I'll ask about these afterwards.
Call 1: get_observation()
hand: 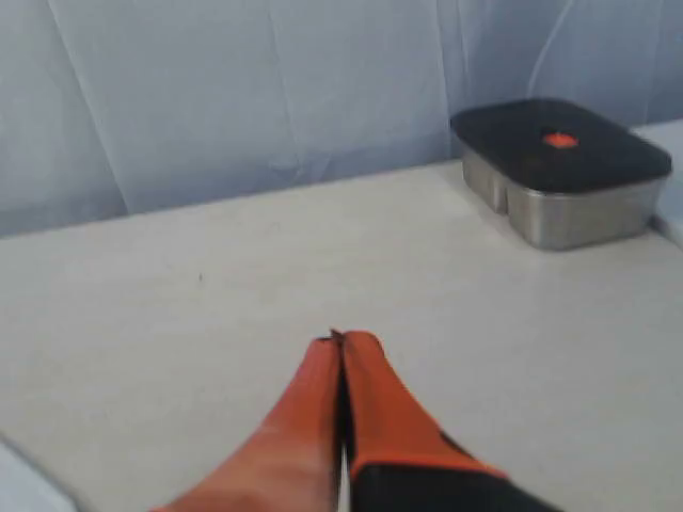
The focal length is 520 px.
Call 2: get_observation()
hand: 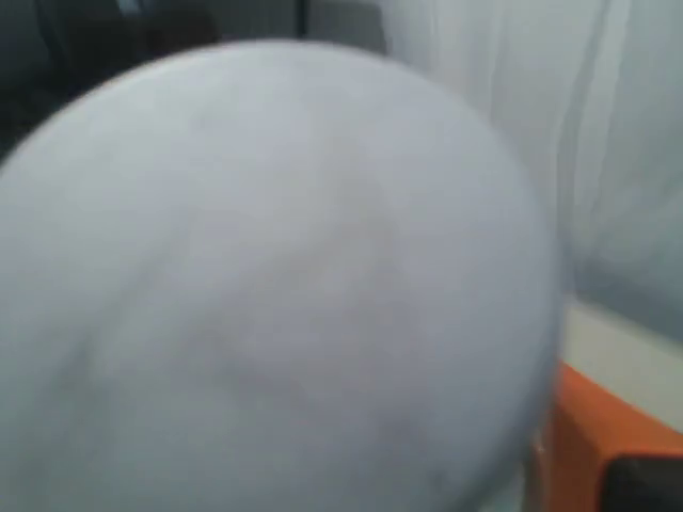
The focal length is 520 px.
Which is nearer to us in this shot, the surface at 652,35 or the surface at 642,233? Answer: the surface at 652,35
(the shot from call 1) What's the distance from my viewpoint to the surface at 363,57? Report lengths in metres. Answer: 0.676 meters
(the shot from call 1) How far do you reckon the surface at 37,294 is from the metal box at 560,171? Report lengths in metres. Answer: 0.529 meters
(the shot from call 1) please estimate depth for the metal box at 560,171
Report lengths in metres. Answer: 0.492 meters
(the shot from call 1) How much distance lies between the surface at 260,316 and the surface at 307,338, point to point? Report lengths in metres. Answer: 0.056 meters
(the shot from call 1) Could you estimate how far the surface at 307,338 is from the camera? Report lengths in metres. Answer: 0.434 meters
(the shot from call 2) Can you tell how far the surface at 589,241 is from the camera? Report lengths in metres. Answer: 0.648 meters
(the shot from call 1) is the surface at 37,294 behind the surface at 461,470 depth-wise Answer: yes
